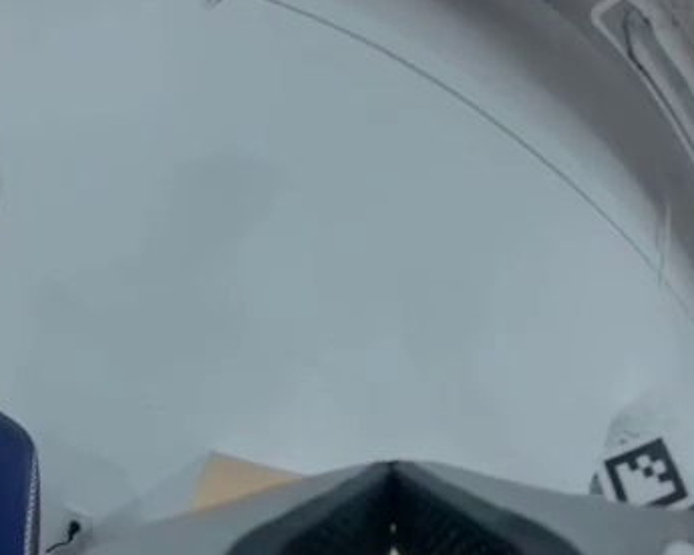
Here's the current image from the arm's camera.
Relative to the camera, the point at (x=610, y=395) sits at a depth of 1117 millimetres.
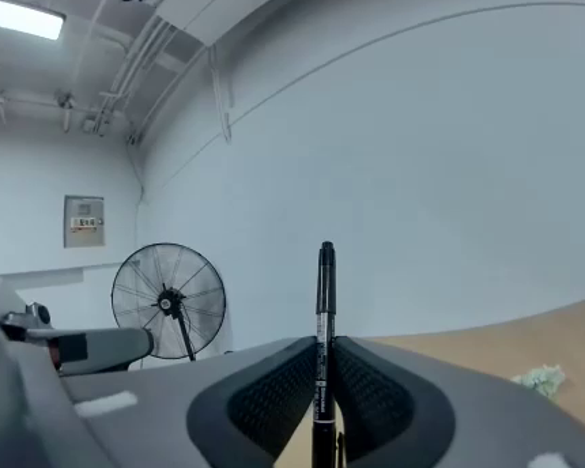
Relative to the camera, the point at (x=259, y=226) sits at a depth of 1215 millimetres.
